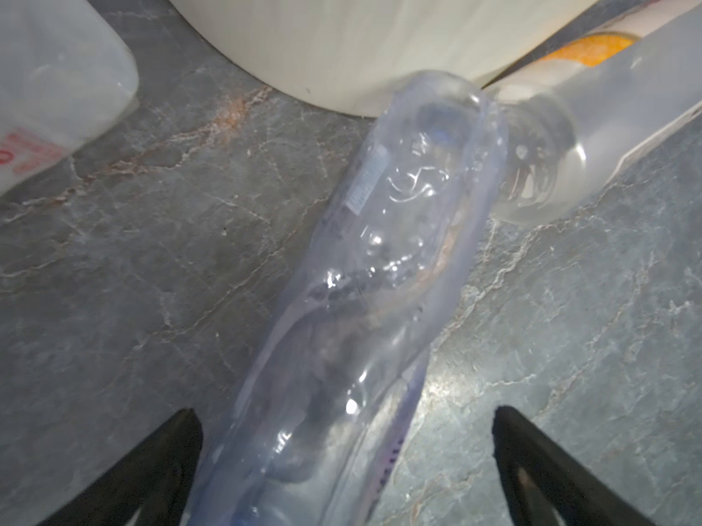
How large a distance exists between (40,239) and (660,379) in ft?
1.057

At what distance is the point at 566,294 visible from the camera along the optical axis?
0.169 meters

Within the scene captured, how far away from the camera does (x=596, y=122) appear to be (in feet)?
0.340

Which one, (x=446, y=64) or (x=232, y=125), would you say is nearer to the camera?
(x=446, y=64)

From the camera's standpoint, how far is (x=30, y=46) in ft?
0.214

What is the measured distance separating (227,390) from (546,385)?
6.38 inches

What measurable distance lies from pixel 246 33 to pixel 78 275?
106mm

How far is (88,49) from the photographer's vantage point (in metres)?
0.073

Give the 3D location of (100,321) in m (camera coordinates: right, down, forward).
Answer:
(-0.096, 0.021, 0.110)

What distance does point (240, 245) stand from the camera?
0.408ft

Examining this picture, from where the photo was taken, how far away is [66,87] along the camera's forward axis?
0.241ft

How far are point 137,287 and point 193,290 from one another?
20mm

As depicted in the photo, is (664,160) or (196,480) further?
(664,160)

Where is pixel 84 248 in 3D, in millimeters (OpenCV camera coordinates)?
(-102, -5, 109)

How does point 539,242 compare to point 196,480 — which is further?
point 539,242

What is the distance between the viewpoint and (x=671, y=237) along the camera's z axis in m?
0.193

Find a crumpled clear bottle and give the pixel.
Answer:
(392, 237)

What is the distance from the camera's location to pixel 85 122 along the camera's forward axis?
0.275ft
